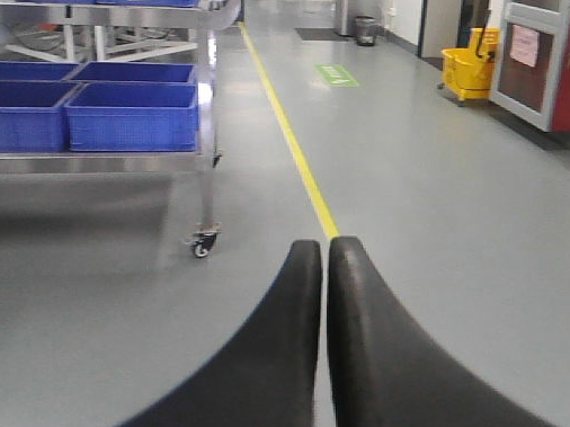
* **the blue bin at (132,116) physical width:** 40.1 cm
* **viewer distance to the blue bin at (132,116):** 182.6 cm
